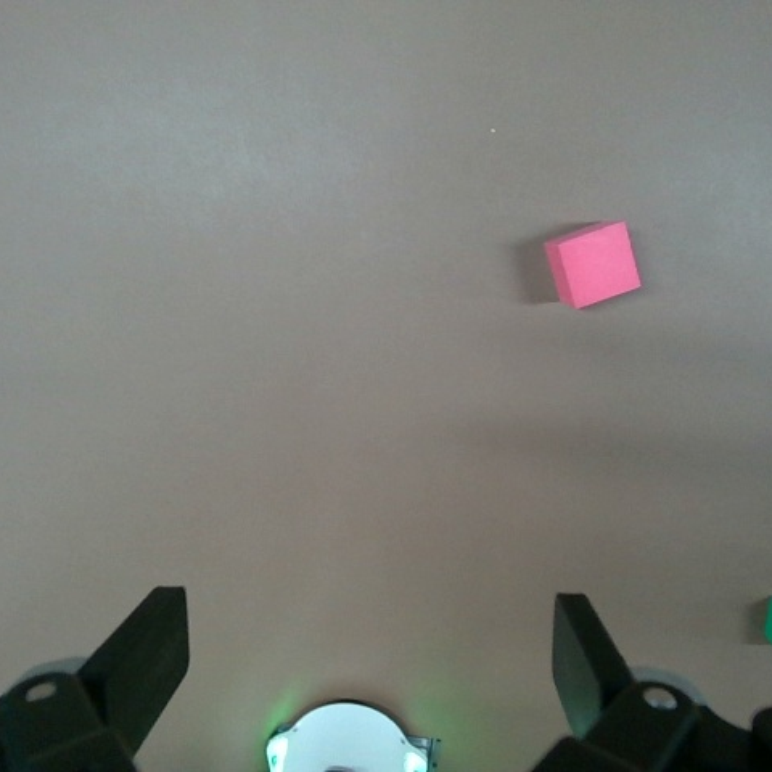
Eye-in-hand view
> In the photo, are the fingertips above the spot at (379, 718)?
Yes.
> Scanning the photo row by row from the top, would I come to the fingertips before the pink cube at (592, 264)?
No.
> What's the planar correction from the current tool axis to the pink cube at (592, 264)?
It's 16.7 cm right and 14.0 cm up.
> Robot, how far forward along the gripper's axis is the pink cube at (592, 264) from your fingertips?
Looks like 38.6 cm.
